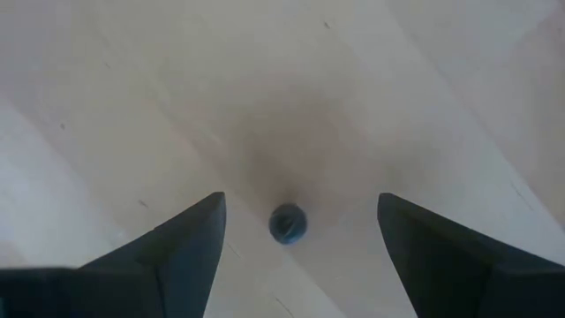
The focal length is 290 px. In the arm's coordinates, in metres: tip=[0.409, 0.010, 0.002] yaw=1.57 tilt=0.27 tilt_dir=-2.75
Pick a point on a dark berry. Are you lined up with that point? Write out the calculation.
Dark berry: pixel (289, 223)
Where the gripper would land: (309, 204)
Gap right in the picture ≈ -0.008 m
Gap up in the picture ≈ -0.007 m
Picture right, in the arm's axes = (cos(yaw), sin(yaw)) = (cos(1.57), sin(1.57)) = (0.001, 1.000)
Picture up, in the arm's axes = (-sin(yaw), cos(yaw)) = (-1.000, 0.001)
Move = gap right * picture right + gap up * picture up = -0.008 * (0.001, 1.000) + (-0.007) * (-1.000, 0.001) = (0.007, -0.008) m
Goal = tip + move = (0.409, 0.010) + (0.007, -0.008) = (0.416, 0.002) m
Distance to move = sqrt(0.007^2 + (-0.008)^2) = 0.011 m
Lined up (within 0.02 m)? 0.011 < 0.02, so yes
